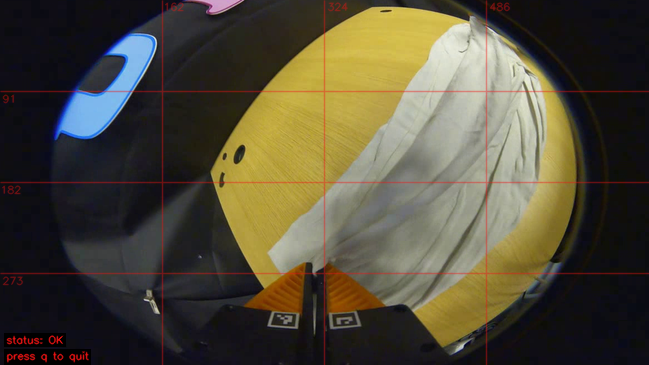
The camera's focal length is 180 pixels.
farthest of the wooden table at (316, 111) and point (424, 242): wooden table at (316, 111)
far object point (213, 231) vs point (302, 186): point (213, 231)
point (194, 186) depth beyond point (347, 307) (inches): 15.5
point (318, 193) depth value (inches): 9.4
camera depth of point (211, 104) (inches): 13.2
